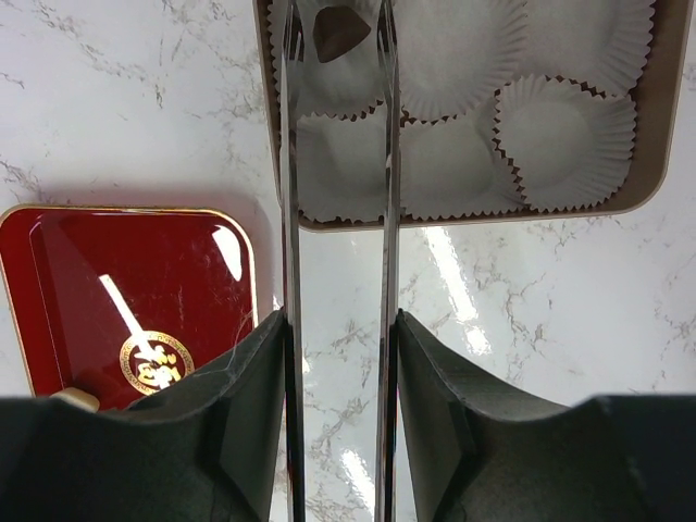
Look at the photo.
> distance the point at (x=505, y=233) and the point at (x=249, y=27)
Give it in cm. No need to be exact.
19 centimeters
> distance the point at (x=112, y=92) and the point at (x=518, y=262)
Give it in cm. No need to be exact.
27 centimeters
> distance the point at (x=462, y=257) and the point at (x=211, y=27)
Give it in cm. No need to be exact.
20 centimeters
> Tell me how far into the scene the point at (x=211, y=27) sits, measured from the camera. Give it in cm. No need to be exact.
24 centimeters
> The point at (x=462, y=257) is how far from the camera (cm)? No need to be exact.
27 centimeters
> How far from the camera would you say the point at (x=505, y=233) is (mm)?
265 millimeters
